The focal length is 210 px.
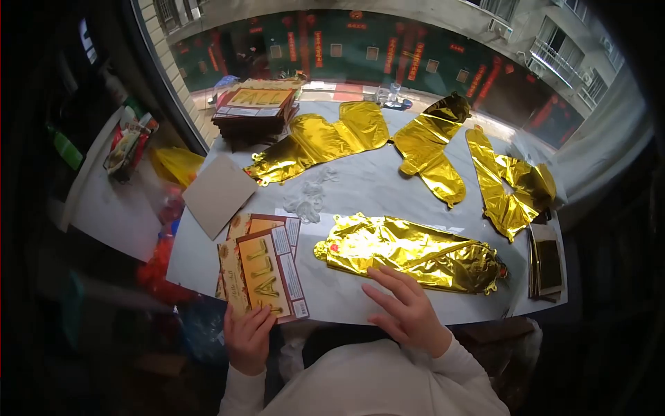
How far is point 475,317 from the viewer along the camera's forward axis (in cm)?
35.9

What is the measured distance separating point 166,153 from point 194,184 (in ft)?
1.66

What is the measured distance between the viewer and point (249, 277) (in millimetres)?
392

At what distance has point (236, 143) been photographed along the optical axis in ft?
1.65

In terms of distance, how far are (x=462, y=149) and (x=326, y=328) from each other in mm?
636

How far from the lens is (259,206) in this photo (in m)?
0.45

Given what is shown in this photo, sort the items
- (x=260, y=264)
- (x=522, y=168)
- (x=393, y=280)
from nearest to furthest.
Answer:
(x=393, y=280), (x=260, y=264), (x=522, y=168)

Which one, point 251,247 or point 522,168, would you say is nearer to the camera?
point 251,247

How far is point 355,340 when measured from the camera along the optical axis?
1.490 ft

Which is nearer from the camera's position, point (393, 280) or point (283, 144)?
point (393, 280)

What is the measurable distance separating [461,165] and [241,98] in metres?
0.62

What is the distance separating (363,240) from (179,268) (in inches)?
16.75

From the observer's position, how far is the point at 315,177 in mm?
471

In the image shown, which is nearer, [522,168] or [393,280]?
[393,280]

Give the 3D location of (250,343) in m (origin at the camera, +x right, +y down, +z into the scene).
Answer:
(-0.152, 0.209, 0.297)

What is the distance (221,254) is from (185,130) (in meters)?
0.71

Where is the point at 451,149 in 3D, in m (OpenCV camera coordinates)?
(0.322, -0.206, 0.528)

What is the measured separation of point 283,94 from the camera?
1.466 feet

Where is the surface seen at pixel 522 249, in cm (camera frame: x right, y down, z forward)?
(50.6, 7.7, 42.4)

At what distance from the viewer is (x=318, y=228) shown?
43.5 cm

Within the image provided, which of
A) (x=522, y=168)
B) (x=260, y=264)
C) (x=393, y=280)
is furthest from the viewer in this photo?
(x=522, y=168)

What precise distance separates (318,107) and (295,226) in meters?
0.38

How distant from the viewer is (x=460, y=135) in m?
0.56
